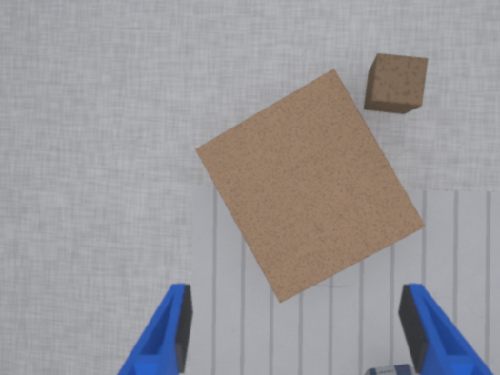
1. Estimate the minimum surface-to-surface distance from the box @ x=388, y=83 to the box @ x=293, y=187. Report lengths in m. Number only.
0.005
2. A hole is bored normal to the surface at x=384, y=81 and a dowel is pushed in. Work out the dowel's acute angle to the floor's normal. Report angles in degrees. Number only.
0
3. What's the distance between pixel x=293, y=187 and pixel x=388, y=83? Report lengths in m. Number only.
0.096
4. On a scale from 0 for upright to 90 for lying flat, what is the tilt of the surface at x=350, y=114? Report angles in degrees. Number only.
90
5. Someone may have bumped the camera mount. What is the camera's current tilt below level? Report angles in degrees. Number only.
80
